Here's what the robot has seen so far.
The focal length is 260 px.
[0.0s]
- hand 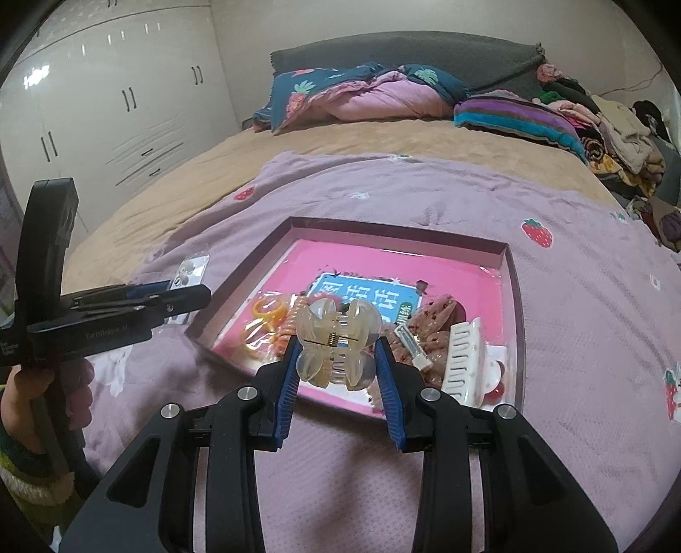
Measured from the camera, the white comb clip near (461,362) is 0.165 meters away.
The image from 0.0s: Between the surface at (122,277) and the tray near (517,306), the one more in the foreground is the tray near (517,306).
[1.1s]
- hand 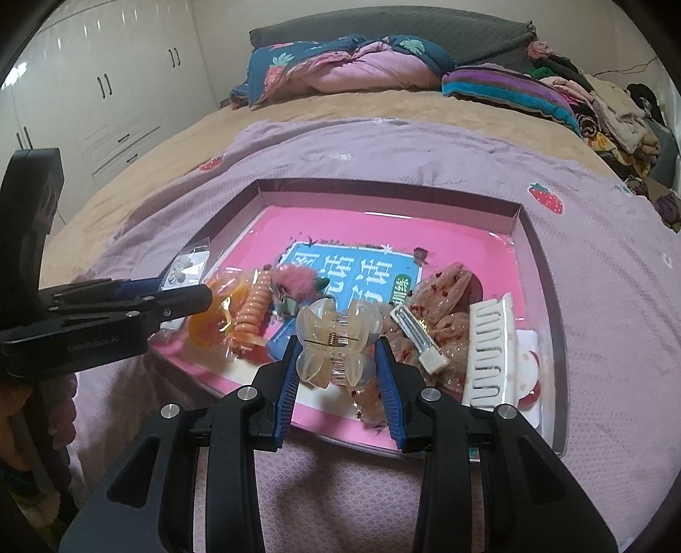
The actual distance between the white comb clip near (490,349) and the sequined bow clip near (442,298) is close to 0.045 meters.
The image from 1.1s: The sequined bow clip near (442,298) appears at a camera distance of 0.147 meters.
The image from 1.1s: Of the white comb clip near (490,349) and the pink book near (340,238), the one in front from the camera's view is the white comb clip.
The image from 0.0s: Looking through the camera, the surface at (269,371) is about 0.090 meters away.
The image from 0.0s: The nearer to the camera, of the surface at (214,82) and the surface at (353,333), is the surface at (353,333).
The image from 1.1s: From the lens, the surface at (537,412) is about 0.107 meters away.
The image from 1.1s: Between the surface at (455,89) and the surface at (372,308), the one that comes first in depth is the surface at (372,308).
